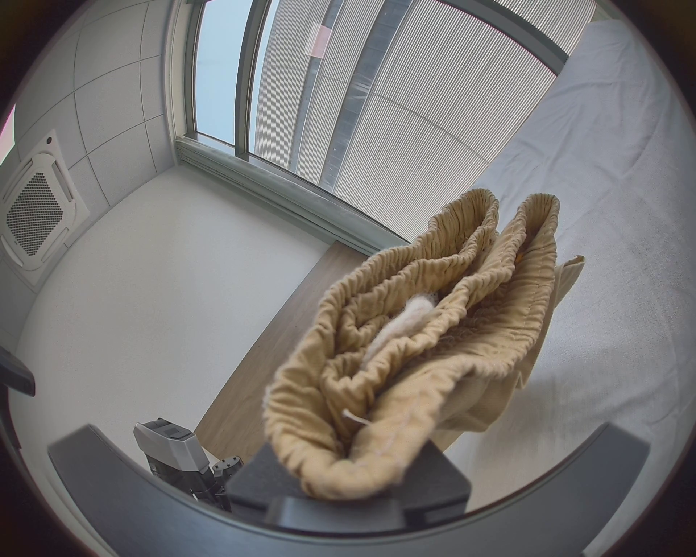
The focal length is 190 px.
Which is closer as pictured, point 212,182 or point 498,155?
point 498,155

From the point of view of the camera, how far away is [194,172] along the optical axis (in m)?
1.44

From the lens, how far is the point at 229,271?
108.2 cm

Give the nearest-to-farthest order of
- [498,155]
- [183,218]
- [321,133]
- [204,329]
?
1. [498,155]
2. [204,329]
3. [321,133]
4. [183,218]

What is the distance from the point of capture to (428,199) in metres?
1.01

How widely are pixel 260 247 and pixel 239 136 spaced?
0.97m

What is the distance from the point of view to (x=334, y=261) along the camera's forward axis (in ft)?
4.23

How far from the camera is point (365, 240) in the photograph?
1262 mm

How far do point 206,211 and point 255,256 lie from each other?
2.189 ft

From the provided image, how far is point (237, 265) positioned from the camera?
1121mm

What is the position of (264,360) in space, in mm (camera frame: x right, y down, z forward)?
(-417, 412, 854)

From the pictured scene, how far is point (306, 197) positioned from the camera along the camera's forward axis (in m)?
1.20

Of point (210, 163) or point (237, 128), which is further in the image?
point (210, 163)

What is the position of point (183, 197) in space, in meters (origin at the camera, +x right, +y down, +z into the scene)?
(-1.470, -0.728, 1.256)

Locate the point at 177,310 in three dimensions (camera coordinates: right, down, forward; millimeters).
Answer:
(-993, 188, 854)

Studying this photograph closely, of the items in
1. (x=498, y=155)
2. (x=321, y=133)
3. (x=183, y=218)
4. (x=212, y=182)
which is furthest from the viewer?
(x=212, y=182)

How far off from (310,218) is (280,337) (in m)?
0.83

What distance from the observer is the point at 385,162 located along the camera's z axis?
38.60 inches

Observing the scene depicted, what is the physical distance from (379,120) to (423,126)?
237 millimetres

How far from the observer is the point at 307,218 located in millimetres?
1310

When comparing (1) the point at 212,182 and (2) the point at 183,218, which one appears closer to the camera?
(2) the point at 183,218

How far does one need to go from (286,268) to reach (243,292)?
1.063 ft

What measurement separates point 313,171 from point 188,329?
51.23 inches
